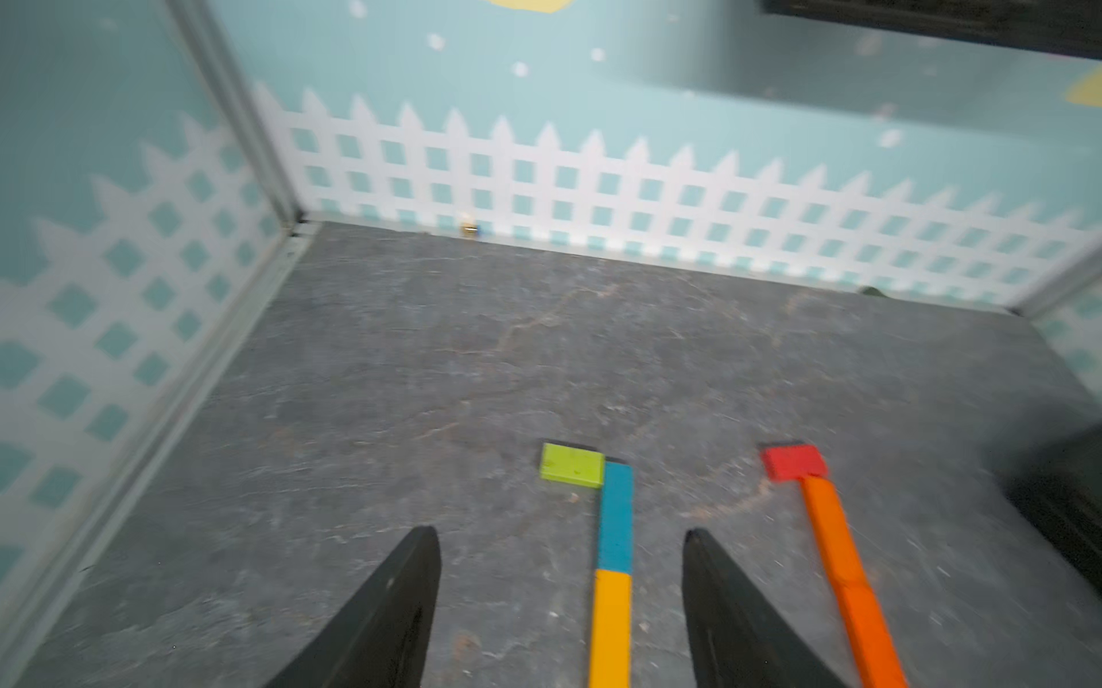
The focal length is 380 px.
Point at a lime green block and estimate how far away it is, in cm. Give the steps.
Location: (571, 465)
Edge pixels: (541, 460), (603, 471)
Apparent size = √((603 - 541)² + (471 - 460)²) = 63 px
Actual size ≈ 6.2 cm
Distance = focal length × actual size / apparent size = 380 × 6.2 / 63 = 37.4 cm
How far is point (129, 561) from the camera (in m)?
0.309
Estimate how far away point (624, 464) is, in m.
0.401
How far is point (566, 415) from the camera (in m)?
0.427
